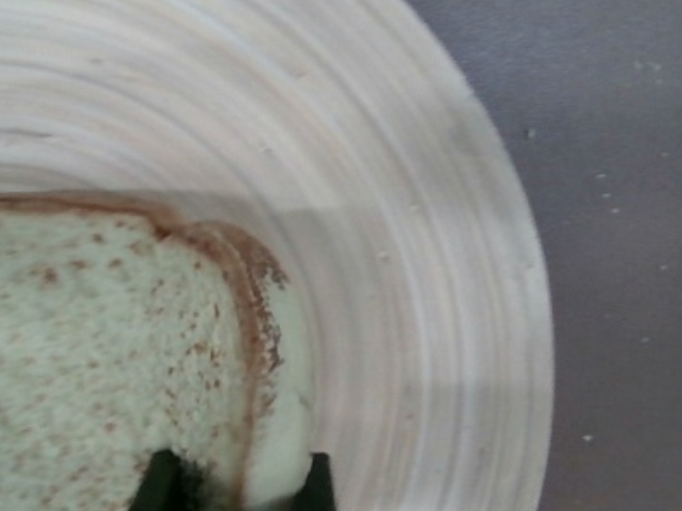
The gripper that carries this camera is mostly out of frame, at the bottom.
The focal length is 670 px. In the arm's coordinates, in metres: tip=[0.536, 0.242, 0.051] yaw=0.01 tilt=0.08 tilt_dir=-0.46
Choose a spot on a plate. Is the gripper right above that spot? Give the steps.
Plate: at (28, 9)
Where the gripper would land: (239, 489)
Offset right in the image ~ -0.050 m
Offset up in the image ~ 0.118 m
Image right, in the arm's axes = (cos(yaw), sin(yaw)) = (cos(0.01), sin(0.01)) = (1.000, 0.010)
Image up, in the arm's axes = (-sin(yaw), cos(yaw)) = (-0.010, 1.000)
Move = offset right * image right + offset up * image up = -0.050 * (1.000, 0.010) + 0.118 * (-0.010, 1.000) = (-0.051, 0.117) m
Target = tip + move = (0.536, 0.242) + (-0.051, 0.117) = (0.485, 0.359) m
Length of the move = sqrt((-0.051)**2 + 0.117**2) = 0.128 m
Lined up (within 0.02 m)? 0.128 >= 0.02, so no
